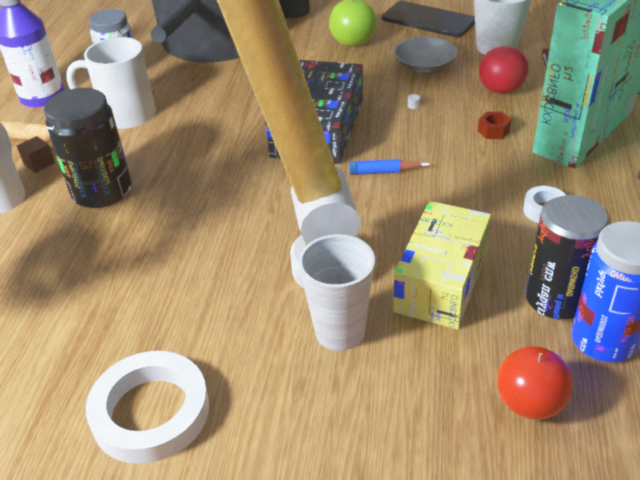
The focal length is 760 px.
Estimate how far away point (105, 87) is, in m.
1.072
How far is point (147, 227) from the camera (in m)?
0.947
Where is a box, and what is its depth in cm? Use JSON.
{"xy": [588, 77], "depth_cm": 90.6}
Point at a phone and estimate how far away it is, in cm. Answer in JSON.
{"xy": [429, 18], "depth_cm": 131.1}
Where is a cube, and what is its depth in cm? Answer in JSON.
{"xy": [35, 154], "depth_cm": 103.1}
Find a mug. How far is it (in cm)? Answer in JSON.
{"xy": [119, 79], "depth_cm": 106.4}
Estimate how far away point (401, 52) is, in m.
1.217
